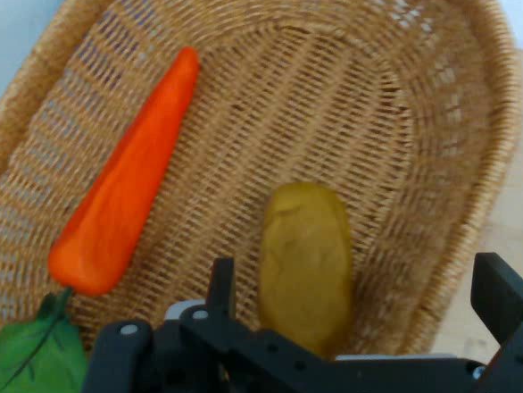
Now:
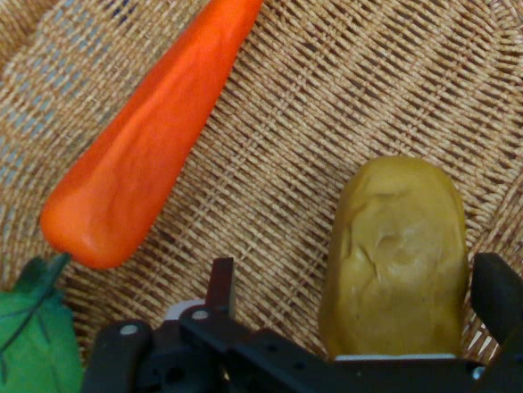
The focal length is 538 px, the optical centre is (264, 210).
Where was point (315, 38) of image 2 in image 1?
[241, 101]
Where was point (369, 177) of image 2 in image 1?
[275, 200]
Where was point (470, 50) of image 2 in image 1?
[358, 92]
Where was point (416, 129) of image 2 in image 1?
[324, 158]
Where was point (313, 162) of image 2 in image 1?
[250, 194]
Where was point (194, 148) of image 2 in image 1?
[159, 196]
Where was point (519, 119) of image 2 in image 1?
[401, 139]
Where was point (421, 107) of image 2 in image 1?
[326, 141]
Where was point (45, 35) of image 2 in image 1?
[35, 131]
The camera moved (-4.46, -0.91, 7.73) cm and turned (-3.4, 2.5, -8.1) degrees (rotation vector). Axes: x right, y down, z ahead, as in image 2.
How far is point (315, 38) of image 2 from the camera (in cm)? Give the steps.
Same point in image 1: (241, 101)
Lens distortion: small
Without the rotation = (241, 101) rotated by (3.4, -2.5, 8.1) degrees = (235, 63)
Parallax in x = 235 - 315 = -80 px
Pixels from centre = 235 - 264 = -29 px
Depth = (focal length × move right - pixels from centre × move ahead) / parallax = (538 × (-4.46) - (-29) × 7.73) / (-80) = (-2399.48 - (-224.17)) / (-80) = -2175.31 / (-80) = 27.2 cm
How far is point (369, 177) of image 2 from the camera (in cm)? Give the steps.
Same point in image 1: (275, 200)
Lens distortion: small
Without the rotation = (275, 200) rotated by (3.4, -2.5, 8.1) degrees = (255, 168)
Parallax in x = 255 - 369 = -114 px
Pixels from centre = 255 - 264 = -9 px
Depth = (focal length × move right - pixels from centre × move ahead) / parallax = (538 × (-4.46) - (-9) × 7.73) / (-114) = (-2399.48 - (-69.57)) / (-114) = -2329.91 / (-114) = 20.4 cm
